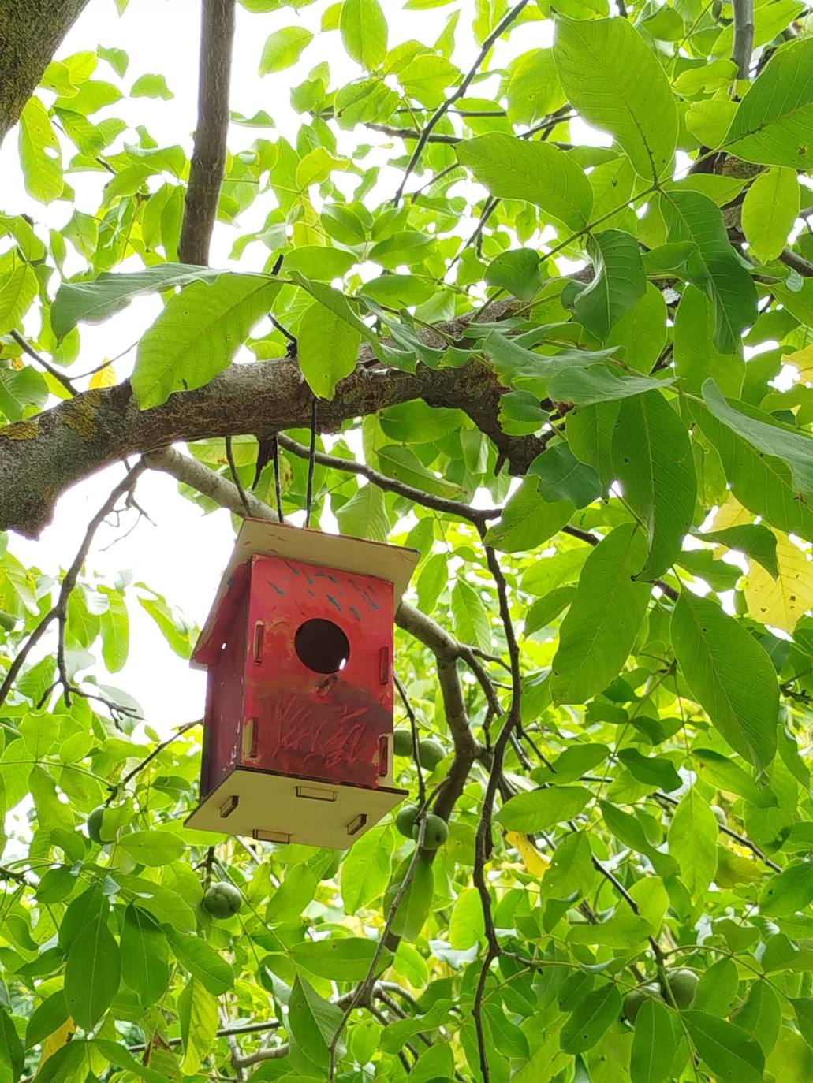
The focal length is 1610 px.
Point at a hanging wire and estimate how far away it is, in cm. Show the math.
Pixel: (311, 463)
Edge pixels: (307, 526), (315, 396)
Span in pixels = √((315 - 307)² + (526 - 396)²) = 130 px
Real span ≈ 8.2 cm
Depth = focal length × real span / span in pixels = 1610 × 8.2 / 130 = 101.6 cm
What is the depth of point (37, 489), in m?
1.022
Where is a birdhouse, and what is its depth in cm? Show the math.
Pixel: (300, 688)
Edge pixels: (287, 840), (317, 532)
Span in pixels = √((317 - 287)² + (840 - 532)²) = 309 px
Real span ≈ 19.9 cm
Depth = focal length × real span / span in pixels = 1610 × 19.9 / 309 = 103.7 cm
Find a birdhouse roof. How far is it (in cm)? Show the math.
Pixel: (307, 553)
Edge pixels: (220, 582), (415, 549)
Span in pixels = √((415 - 220)² + (582 - 549)²) = 198 px
Real span ≈ 12.8 cm
Depth = focal length × real span / span in pixels = 1610 × 12.8 / 198 = 104.1 cm
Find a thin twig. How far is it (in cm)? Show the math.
Pixel: (393, 484)
Edge pixels: (277, 439), (499, 517)
Span in pixels = √((499 - 277)² + (517 - 439)²) = 235 px
Real span ≈ 17.3 cm
Depth = focal length × real span / span in pixels = 1610 × 17.3 / 235 = 118.5 cm
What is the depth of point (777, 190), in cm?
97.1
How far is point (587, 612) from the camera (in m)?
0.944
